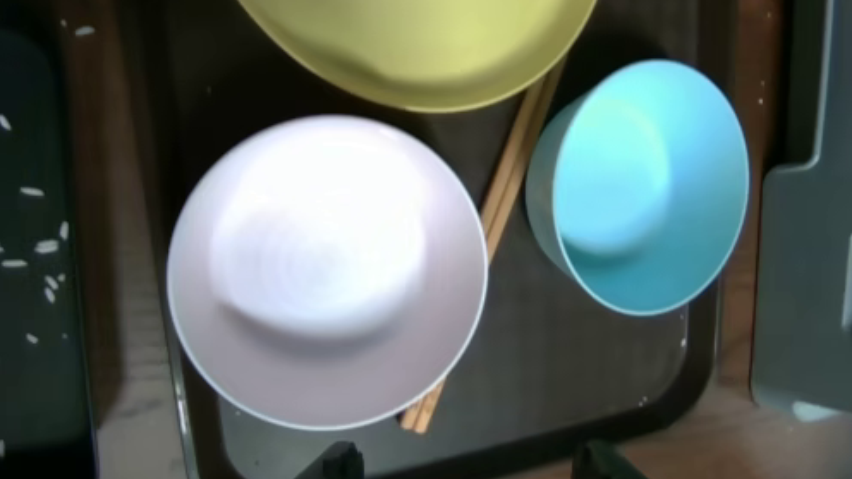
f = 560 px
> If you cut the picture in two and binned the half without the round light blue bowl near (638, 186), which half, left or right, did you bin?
left
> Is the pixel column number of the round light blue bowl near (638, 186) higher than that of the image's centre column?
yes
